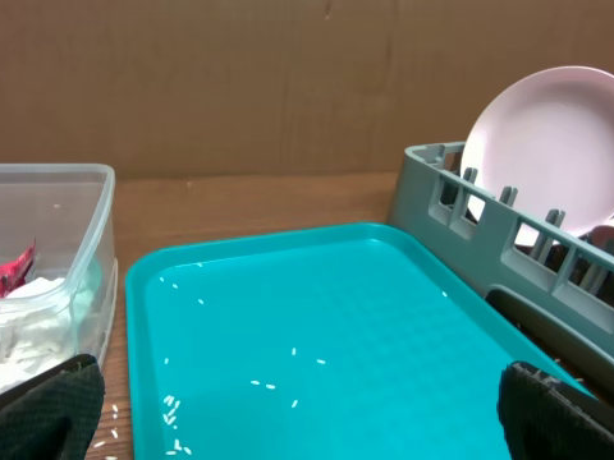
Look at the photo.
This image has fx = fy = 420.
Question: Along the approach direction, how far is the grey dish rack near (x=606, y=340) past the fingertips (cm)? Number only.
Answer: 16.8

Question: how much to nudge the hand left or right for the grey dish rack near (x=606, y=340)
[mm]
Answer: right: 226

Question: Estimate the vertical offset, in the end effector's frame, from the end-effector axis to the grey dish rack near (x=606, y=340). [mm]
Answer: down: 135

